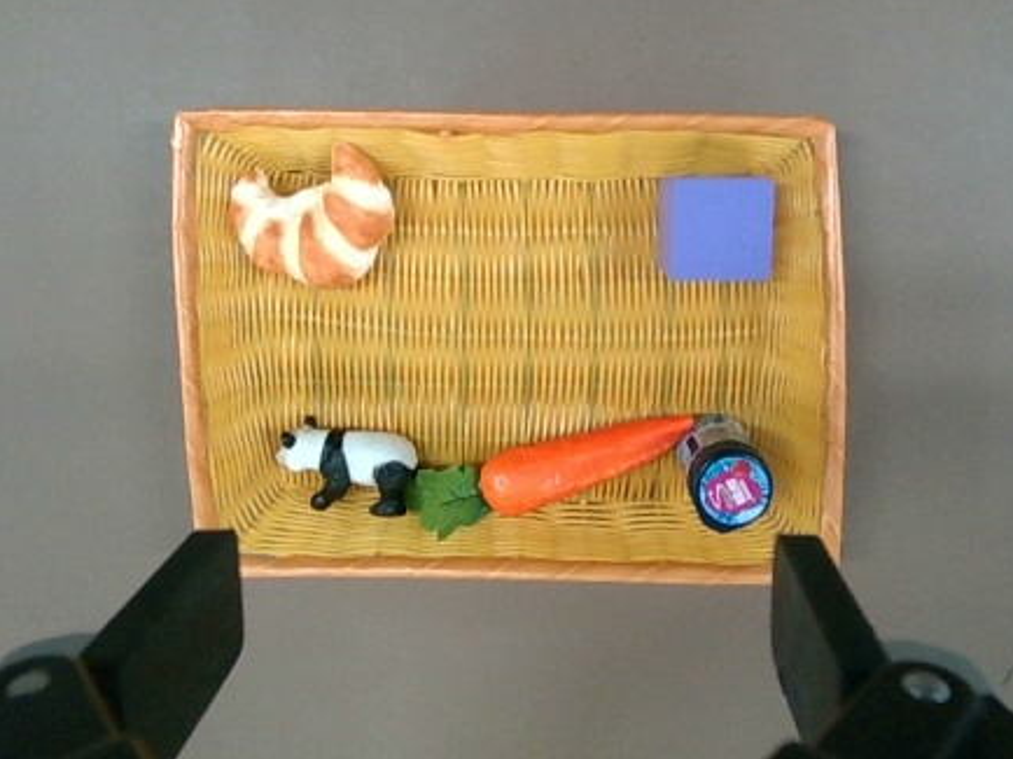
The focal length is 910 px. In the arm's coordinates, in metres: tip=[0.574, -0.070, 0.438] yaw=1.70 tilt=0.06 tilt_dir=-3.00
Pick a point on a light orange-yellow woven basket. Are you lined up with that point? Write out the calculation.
Light orange-yellow woven basket: at (517, 316)
Spot straight below the gripper: (549, 322)
Gap right in the picture: about -0.022 m
Gap up in the picture: about 0.005 m
Picture right, in the arm's axes = (cos(yaw), sin(yaw)) = (cos(1.70), sin(1.70)) = (-0.129, 0.992)
Picture up, in the arm's axes = (-sin(yaw), cos(yaw)) = (-0.992, -0.129)
Move = gap right * picture right + gap up * picture up = -0.022 * (-0.129, 0.992) + 0.005 * (-0.992, -0.129) = (-0.002, -0.022) m
Goal = tip + move = (0.574, -0.070) + (-0.002, -0.022) = (0.572, -0.092) m
Distance to move = sqrt((-0.002)^2 + (-0.022)^2) = 0.022 m
Lined up (within 0.02 m)? 0.022 >= 0.02, so no
